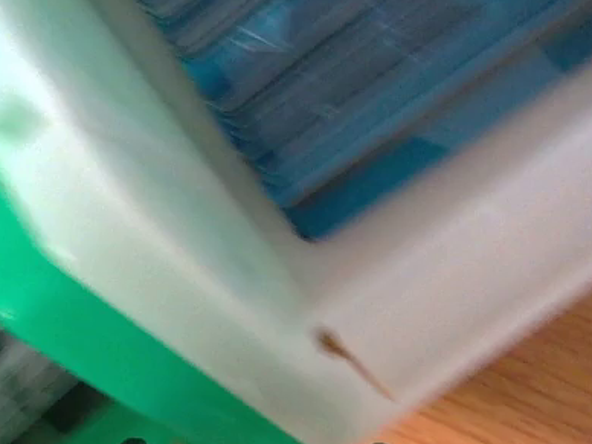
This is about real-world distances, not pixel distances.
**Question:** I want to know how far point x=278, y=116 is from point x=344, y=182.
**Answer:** approximately 17 millimeters

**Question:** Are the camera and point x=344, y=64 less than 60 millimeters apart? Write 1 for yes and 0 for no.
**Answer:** 0

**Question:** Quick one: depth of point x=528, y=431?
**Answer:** approximately 124 millimeters

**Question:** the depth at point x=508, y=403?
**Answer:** approximately 125 millimeters

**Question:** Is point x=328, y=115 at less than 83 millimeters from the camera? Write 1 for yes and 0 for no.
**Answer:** 0

